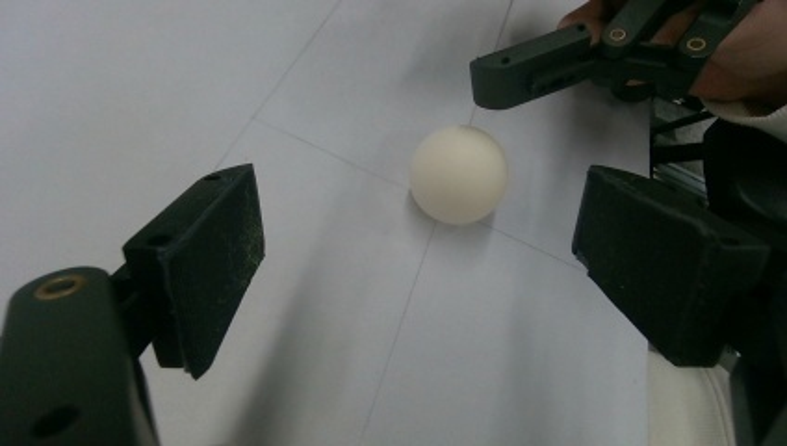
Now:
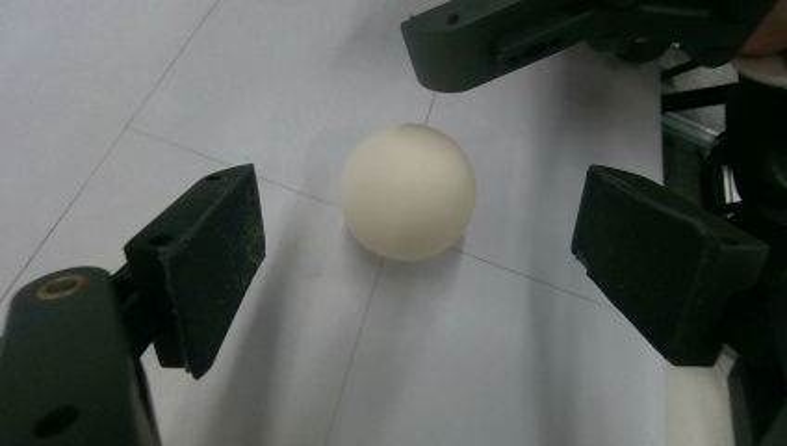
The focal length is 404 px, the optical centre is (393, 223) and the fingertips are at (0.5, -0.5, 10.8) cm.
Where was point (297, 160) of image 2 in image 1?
[373, 150]
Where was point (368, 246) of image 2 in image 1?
[428, 211]
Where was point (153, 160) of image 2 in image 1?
[271, 143]
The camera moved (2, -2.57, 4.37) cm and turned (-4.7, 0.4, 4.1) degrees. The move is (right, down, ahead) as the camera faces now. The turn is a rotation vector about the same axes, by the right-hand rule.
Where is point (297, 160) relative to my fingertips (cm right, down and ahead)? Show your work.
Match in image 1: (373, 150)
Lens distortion: small
With the camera's turn undone = (373, 150) rotated by (4.7, -0.4, -4.1) degrees = (363, 117)
Parallax in x = 363 - 297 = 66 px
Pixels from centre = 363 - 393 = -30 px
Depth = (focal length * move right - pixels from centre * move ahead) / parallax = (404 * 2 - (-30) * 4.37) / 66 = (808 - (-131.1)) / 66 = 939.1 / 66 = 14.2 cm
Right of the camera = (x - centre x) * depth / focal length = (297 - 393) * 14.2 / 404 = -3.4 cm
Down from the camera = (y - centre y) * depth / focal length = (160 - 223) * 14.2 / 404 = -2.2 cm
Offset = (right, down, depth) - fingertips = (-3.4, -2.2, 14.2) - (0.5, -0.5, 10.8) = (-3.9, -1.7, 3.4) cm
Between the fingers? no
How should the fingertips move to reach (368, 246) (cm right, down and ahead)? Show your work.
Match in image 1: (428, 211)
Lens distortion: small
With the camera's turn undone = (428, 211) rotated by (4.7, -0.4, -4.1) degrees = (423, 175)
Parallax in y = 175 - 246 = -71 px
Pixels from centre = 175 - 223 = -48 px
Depth = (focal length * move down - pixels from centre * move ahead) / parallax = (404 * (-2.57) - (-48) * 4.37) / (-71) = (-1038.28 - (-209.76)) / (-71) = -828.52 / (-71) = 11.7 cm
Right of the camera = (x - centre x) * depth / focal length = (368 - 393) * 11.7 / 404 = -0.7 cm
Down from the camera = (y - centre y) * depth / focal length = (246 - 223) * 11.7 / 404 = 0.7 cm
Offset = (right, down, depth) - fingertips = (-0.7, 0.7, 11.7) - (0.5, -0.5, 10.8) = (-1.2, 1.2, 0.9) cm
Between the fingers? maybe
